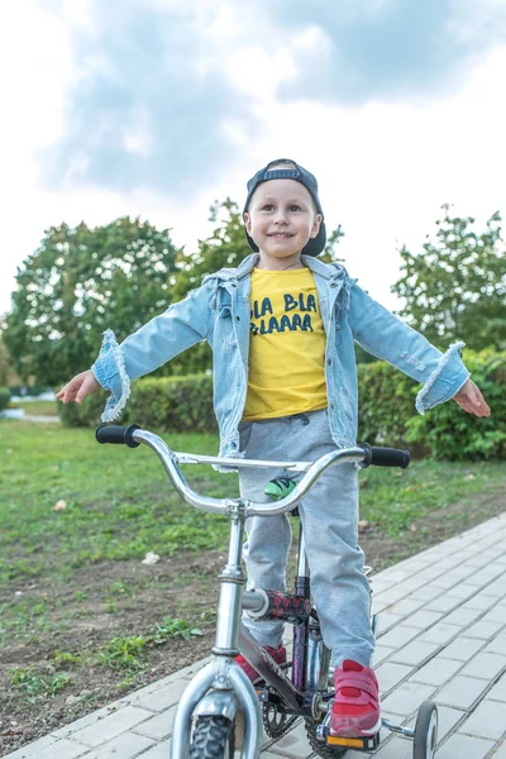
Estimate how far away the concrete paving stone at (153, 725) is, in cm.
282.4
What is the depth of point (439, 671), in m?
3.320
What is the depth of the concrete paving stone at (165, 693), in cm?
307.0
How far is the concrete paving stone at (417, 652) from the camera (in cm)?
353.3
